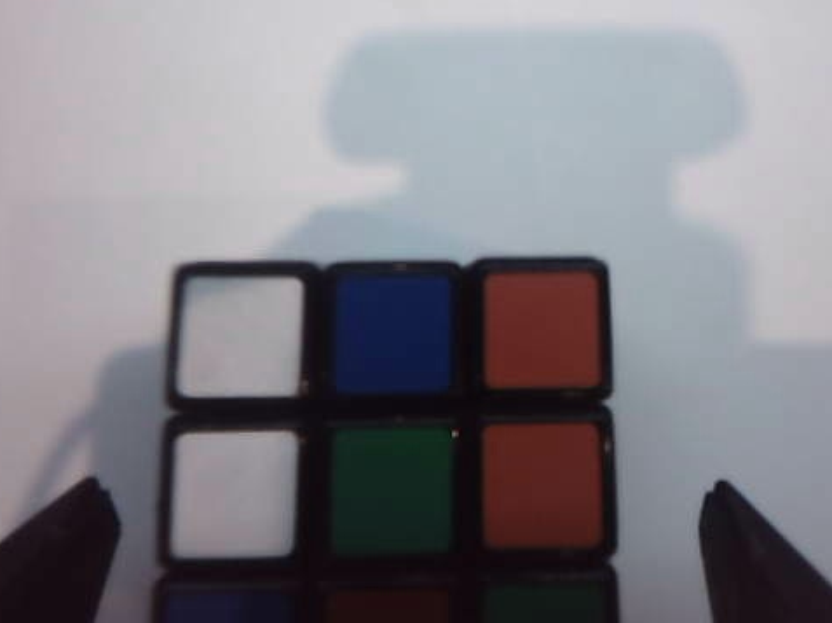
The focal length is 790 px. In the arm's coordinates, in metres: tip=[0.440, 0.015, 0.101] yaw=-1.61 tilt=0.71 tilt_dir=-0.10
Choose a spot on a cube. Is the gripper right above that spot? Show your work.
Cube: pixel (391, 433)
Spot straight below the gripper: (413, 502)
Gap right in the picture ~ -0.002 m
Gap up in the picture ~ 0.008 m
Picture right, in the arm's axes = (cos(yaw), sin(yaw)) = (cos(-1.61), sin(-1.61)) = (-0.039, -0.999)
Picture up, in the arm's axes = (-sin(yaw), cos(yaw)) = (0.999, -0.039)
Move = gap right * picture right + gap up * picture up = -0.002 * (-0.039, -0.999) + 0.008 * (0.999, -0.039) = (0.008, 0.002) m
Target = tip + move = (0.440, 0.015) + (0.008, 0.002) = (0.448, 0.017) m
Length of the move = sqrt(0.008**2 + 0.002**2) = 0.008 m
Lined up (within 0.02 m)? 0.008 < 0.02, so yes
